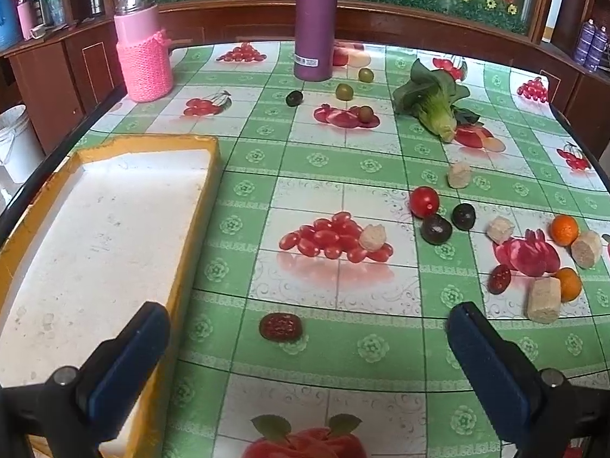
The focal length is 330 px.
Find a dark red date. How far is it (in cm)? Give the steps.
Pixel: (280, 327)
Endpoints: (257, 327), (303, 327)
Apparent span = 303 - 257 = 46 px
True span: about 3.1 cm
Distance = focal length * true span / apparent span = 330 * 3.1 / 46 = 22.2 cm
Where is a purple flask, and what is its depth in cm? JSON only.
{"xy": [315, 12], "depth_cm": 42.7}
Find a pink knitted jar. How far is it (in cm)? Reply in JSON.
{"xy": [143, 50], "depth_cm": 39.4}
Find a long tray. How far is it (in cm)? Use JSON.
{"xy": [95, 246], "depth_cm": 26.6}
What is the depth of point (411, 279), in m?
0.261
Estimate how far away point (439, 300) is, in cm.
24.7
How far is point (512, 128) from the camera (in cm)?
45.2
